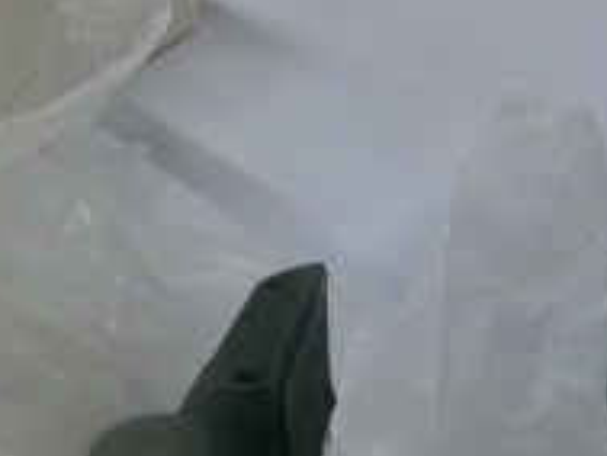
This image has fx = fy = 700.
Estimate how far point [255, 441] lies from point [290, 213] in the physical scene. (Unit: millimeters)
approx. 190 millimeters
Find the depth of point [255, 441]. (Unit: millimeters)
approx. 71 millimeters
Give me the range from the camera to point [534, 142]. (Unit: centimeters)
approx. 25.3 centimeters
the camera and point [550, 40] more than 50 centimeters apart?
no
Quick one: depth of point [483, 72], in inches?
approx. 11.1 inches
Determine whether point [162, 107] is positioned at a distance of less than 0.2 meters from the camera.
no
